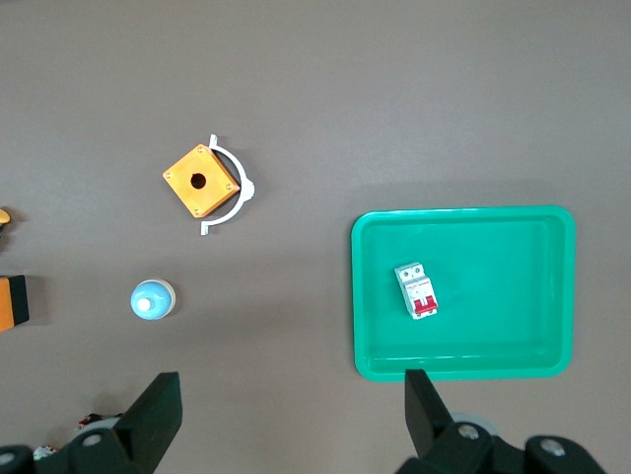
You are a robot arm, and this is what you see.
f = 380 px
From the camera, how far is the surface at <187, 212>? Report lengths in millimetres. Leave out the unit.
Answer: 594
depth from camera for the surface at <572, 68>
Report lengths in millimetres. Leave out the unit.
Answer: 561
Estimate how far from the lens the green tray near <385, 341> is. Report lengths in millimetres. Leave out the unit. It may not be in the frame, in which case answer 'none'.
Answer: 607
